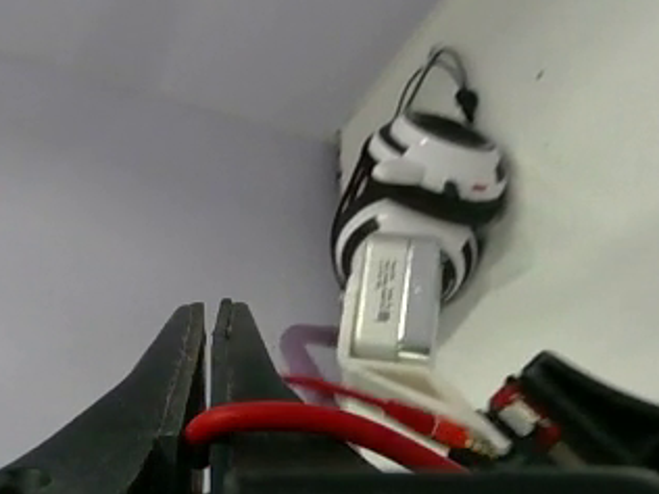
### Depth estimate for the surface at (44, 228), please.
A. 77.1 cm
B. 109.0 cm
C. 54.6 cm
A

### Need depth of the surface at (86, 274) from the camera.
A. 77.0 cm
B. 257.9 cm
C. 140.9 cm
A

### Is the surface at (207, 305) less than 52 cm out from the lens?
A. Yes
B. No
B

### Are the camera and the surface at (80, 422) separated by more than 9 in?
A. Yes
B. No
B

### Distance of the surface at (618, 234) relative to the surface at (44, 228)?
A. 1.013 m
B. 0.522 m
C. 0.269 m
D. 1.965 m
B

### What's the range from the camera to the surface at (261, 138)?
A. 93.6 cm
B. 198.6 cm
A

